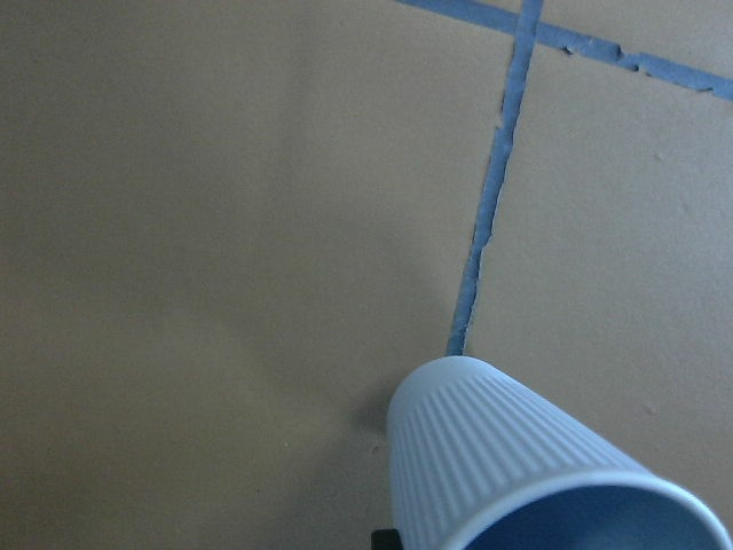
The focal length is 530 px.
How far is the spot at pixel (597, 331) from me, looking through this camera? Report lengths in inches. 9.7 inches.
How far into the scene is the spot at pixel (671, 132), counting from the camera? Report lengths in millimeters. 241 millimeters.
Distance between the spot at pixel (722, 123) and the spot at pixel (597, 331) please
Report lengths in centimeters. 11.2 centimeters.
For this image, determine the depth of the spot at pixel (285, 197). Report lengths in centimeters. 21.9 centimeters.
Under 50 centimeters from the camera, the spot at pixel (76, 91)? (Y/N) Y.
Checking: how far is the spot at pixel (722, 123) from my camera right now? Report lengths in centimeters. 24.5 centimeters.
